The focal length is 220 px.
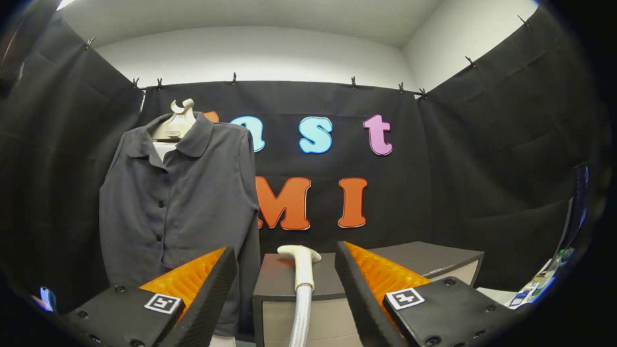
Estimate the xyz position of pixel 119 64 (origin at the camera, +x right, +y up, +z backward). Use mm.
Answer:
(-2527, 1670, -1690)

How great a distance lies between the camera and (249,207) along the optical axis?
47.4 cm

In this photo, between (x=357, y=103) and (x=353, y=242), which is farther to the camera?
(x=357, y=103)

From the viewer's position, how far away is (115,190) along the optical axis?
41.8 cm

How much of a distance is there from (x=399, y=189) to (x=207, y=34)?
2.871m

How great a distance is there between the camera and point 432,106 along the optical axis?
4.585 ft

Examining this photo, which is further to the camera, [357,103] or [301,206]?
[357,103]

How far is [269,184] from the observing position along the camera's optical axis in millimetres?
1169

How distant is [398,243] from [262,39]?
8.895ft

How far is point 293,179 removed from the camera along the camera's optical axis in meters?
1.192

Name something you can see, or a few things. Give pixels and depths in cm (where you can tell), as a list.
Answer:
- dark grey button-up shirt (173,204): 45.2 cm
- low cabinet (279,283): 38.5 cm
- pale hanger (178,121)

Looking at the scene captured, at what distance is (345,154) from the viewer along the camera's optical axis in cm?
126.6

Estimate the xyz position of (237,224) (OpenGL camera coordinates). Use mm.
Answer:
(-157, -134, -457)

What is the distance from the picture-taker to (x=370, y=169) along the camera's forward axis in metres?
1.272

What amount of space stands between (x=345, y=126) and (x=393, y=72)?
1.608m

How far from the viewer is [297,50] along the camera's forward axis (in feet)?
6.898

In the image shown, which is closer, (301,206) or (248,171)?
(248,171)

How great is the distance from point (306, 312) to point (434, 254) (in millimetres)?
432
